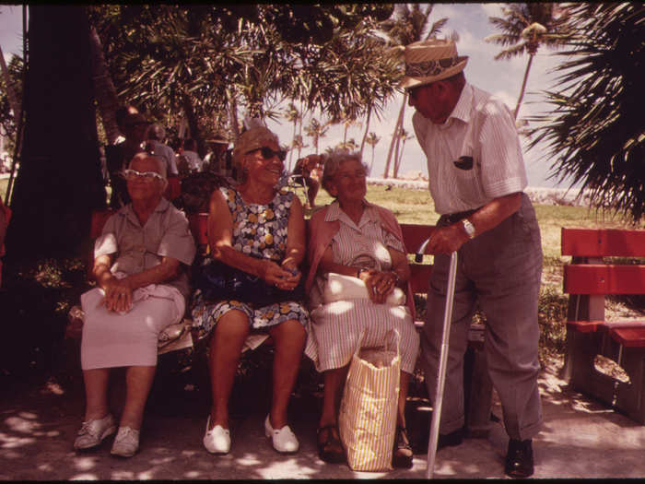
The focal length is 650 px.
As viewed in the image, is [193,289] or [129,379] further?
[193,289]

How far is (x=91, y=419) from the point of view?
10.5ft

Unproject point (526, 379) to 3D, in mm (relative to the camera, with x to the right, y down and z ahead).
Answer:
(978, 658, 3096)

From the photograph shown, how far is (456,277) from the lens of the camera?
10.6ft

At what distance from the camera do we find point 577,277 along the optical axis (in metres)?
4.09

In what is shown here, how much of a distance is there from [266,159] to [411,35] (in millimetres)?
50264

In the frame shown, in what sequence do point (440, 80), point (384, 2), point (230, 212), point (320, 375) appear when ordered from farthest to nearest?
point (384, 2) → point (320, 375) → point (230, 212) → point (440, 80)

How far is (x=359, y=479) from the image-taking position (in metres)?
2.95

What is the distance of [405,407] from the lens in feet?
12.3

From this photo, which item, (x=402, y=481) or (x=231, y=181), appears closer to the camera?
(x=402, y=481)

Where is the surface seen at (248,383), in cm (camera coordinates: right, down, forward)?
(-47, 90, 413)

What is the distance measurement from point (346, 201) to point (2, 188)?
26.3 m

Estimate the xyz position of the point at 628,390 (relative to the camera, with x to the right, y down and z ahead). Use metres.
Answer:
(1.80, 0.87, 3.79)

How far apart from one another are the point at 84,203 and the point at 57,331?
2366 mm

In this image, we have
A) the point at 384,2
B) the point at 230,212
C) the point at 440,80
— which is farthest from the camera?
the point at 384,2

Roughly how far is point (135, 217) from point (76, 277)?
10.3ft

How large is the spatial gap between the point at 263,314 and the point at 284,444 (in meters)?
0.65

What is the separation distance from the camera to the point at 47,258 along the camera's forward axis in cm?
679

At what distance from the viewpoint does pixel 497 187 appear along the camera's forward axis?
276cm

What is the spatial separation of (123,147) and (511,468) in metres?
5.05

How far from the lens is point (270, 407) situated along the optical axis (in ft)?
12.5

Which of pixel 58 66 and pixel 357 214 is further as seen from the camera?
pixel 58 66

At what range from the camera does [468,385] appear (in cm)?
354
